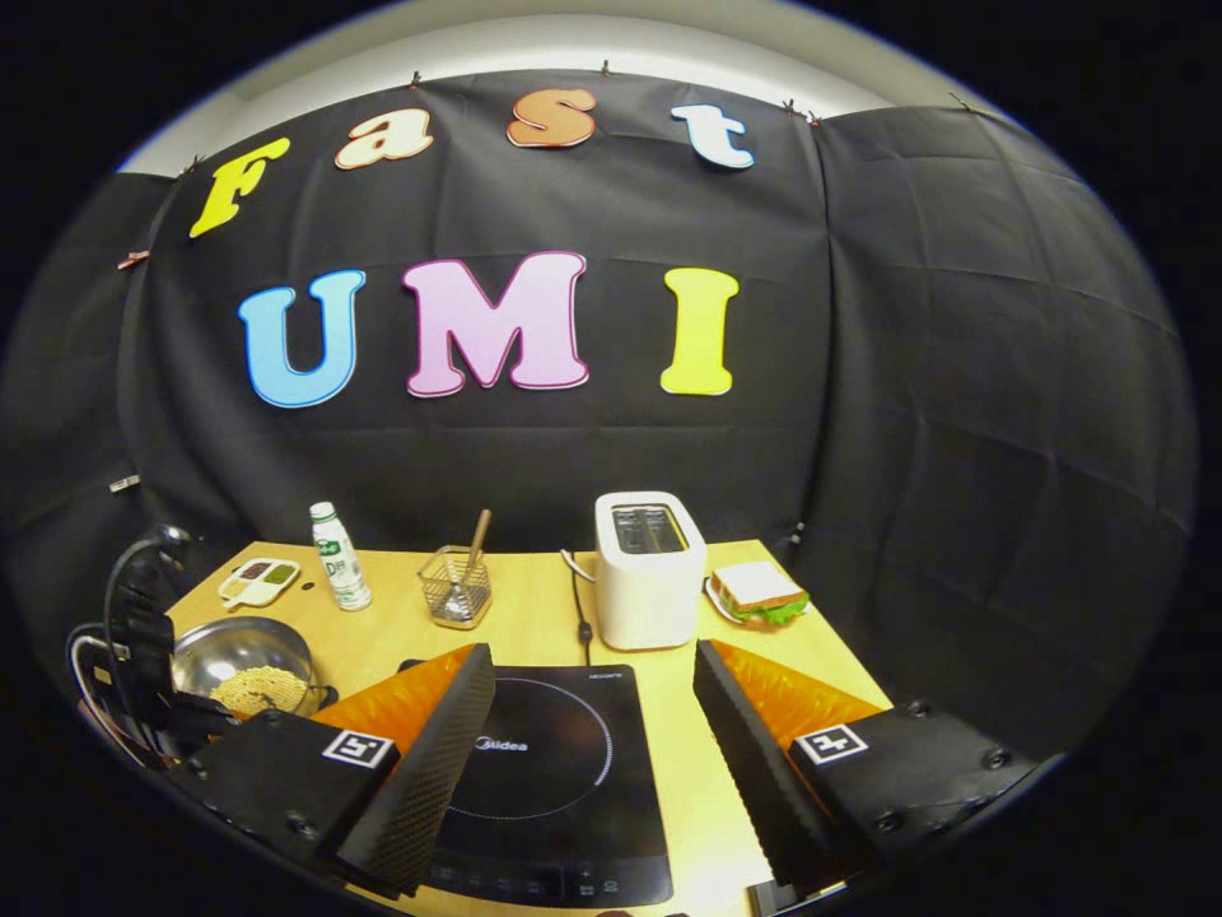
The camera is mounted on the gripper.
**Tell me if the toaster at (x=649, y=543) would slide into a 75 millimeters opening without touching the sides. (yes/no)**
No.

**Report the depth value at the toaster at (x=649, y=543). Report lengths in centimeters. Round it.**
49 centimeters.

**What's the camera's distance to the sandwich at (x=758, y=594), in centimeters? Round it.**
52 centimeters.

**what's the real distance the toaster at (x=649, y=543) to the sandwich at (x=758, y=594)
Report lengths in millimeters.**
188 millimeters.

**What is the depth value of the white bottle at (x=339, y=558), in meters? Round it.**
0.54 meters.

